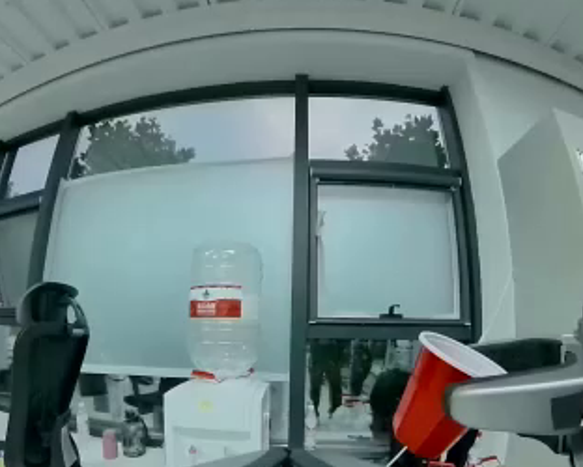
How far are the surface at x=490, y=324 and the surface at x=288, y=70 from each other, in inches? 69 in
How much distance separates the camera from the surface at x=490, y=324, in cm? 112 cm
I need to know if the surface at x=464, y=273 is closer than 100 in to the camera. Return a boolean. true
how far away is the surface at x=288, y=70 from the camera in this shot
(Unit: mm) 1711 mm
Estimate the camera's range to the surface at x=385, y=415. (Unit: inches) 47 in
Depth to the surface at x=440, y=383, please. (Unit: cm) 16 cm
